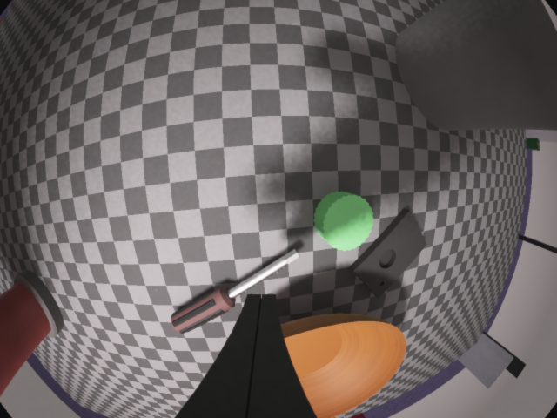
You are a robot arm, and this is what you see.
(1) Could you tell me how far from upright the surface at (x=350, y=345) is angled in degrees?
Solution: 53°
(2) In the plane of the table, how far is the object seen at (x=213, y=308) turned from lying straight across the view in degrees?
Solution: 33°
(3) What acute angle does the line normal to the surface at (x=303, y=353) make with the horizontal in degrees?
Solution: 90°
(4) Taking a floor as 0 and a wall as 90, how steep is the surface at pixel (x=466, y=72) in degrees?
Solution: 89°
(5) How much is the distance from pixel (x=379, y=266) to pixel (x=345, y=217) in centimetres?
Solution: 6.5 cm
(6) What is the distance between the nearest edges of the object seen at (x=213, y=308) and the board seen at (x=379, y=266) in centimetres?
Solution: 5.0 cm
